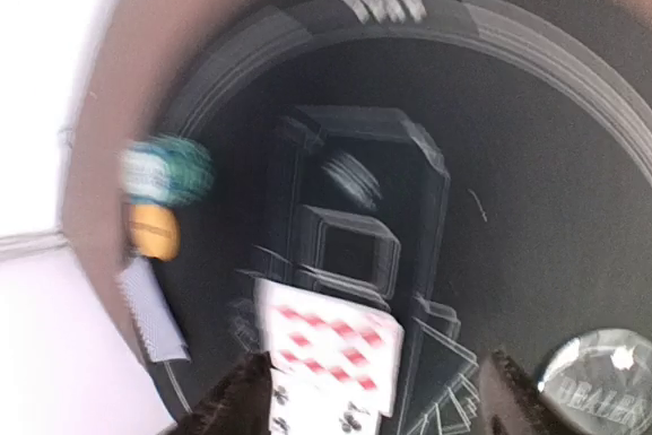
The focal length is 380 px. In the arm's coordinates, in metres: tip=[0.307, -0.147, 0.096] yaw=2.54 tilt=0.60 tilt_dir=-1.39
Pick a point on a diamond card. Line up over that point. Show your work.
Diamond card: pixel (333, 345)
Going straight down, the gripper lands at: (461, 283)
Gap right in the image ≈ -0.073 m
Gap up in the image ≈ -0.047 m
Image right, in the arm's axes = (cos(yaw), sin(yaw)) = (cos(2.54), sin(2.54)) = (-0.824, 0.566)
Image up, in the arm's axes = (-sin(yaw), cos(yaw)) = (-0.566, -0.824)
Move = gap right × image right + gap up × image up = -0.073 × (-0.824, 0.566) + (-0.047) × (-0.566, -0.824) = (0.087, -0.003) m
Goal = tip + move = (0.307, -0.147) + (0.087, -0.003) = (0.394, -0.150) m
Distance to move = √(0.087² + (-0.003)²) = 0.087 m
Lined up before the move (within 0.02 m)? 0.087 ≥ 0.02, so no
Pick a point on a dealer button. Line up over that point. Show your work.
Dealer button: pixel (610, 388)
Going straight down, the gripper lands at: (461, 283)
Gap right in the image ≈ 0.079 m
Gap up in the image ≈ -0.049 m
Image right, in the arm's axes = (cos(yaw), sin(yaw)) = (cos(2.54), sin(2.54)) = (-0.824, 0.566)
Image up, in the arm's axes = (-sin(yaw), cos(yaw)) = (-0.566, -0.824)
Move = gap right × image right + gap up × image up = 0.079 × (-0.824, 0.566) + (-0.049) × (-0.566, -0.824) = (-0.037, 0.085) m
Goal = tip + move = (0.307, -0.147) + (-0.037, 0.085) = (0.270, -0.062) m
Distance to move = √((-0.037)² + 0.085²) = 0.093 m
Lined up before the move (within 0.02 m)? 0.093 ≥ 0.02, so no
